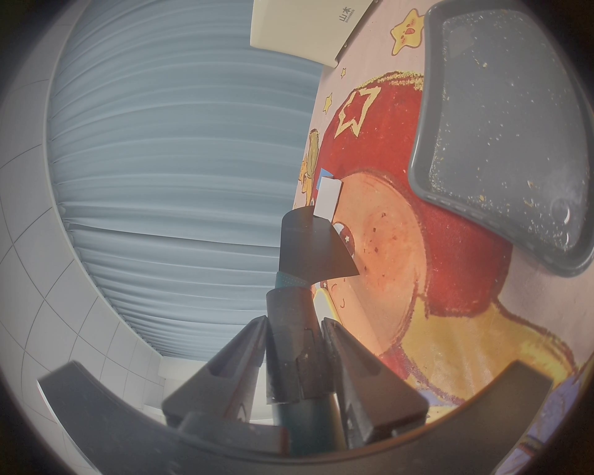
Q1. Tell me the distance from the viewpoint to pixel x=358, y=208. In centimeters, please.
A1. Pixel x=358, y=208 sits about 16.3 cm away.

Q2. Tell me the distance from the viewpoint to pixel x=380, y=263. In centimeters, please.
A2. Pixel x=380, y=263 sits about 12.7 cm away.

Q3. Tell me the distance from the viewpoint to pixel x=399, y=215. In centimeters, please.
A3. Pixel x=399, y=215 sits about 11.1 cm away.

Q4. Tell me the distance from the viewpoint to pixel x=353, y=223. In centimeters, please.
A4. Pixel x=353, y=223 sits about 17.0 cm away.

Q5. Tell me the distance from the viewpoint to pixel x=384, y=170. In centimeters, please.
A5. Pixel x=384, y=170 sits about 12.6 cm away.

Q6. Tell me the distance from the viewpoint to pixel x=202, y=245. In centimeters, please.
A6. Pixel x=202, y=245 sits about 99.3 cm away.

